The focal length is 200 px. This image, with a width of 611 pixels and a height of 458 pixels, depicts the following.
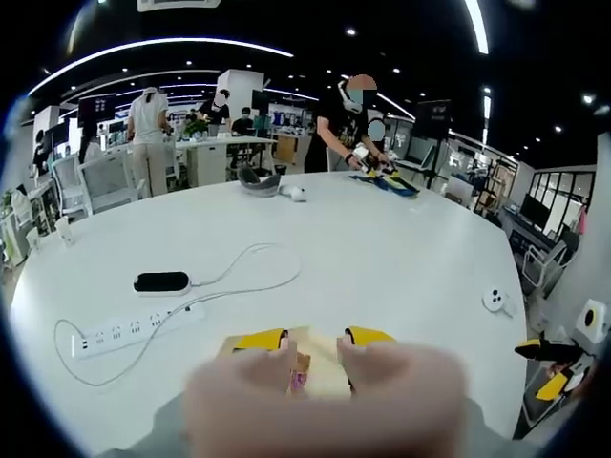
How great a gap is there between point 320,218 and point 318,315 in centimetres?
35.7

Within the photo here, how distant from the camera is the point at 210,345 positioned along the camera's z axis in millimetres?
222

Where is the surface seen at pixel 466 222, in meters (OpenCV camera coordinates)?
(0.846, -0.068, 0.875)

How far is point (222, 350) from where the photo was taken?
197 mm

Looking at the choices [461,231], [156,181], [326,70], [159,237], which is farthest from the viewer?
[326,70]

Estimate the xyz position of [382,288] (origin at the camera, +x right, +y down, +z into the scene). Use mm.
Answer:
(140, 107, 380)

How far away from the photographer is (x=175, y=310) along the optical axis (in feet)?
0.827

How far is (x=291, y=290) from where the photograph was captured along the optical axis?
345mm

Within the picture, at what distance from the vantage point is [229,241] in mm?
438

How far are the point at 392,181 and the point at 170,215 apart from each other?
1201mm

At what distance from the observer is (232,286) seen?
328 millimetres

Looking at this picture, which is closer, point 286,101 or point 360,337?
point 360,337

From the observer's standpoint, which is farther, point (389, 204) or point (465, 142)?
point (465, 142)

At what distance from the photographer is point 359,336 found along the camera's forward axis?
0.300 ft

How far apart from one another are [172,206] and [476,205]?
5470mm

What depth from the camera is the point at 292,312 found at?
0.305 m

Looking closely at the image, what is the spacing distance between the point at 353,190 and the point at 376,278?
0.613 metres
